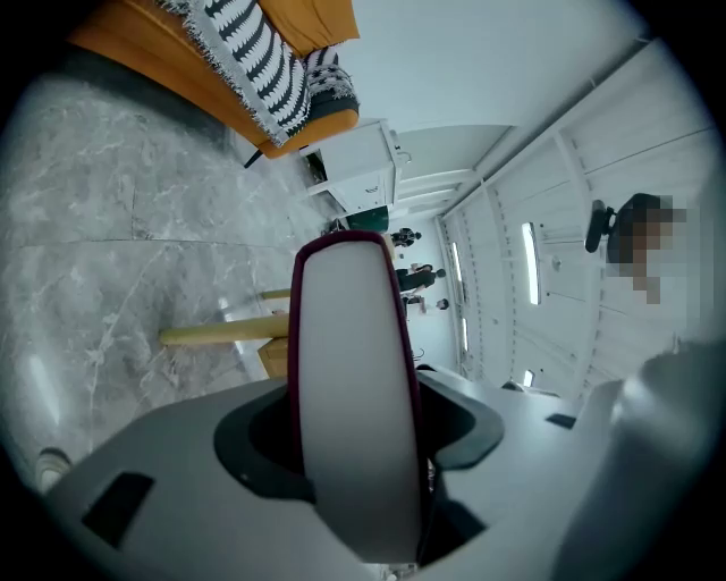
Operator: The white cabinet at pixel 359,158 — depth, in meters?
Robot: The white cabinet at pixel 359,158 sits about 1.217 m away.
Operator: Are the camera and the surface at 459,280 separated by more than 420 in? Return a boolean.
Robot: False
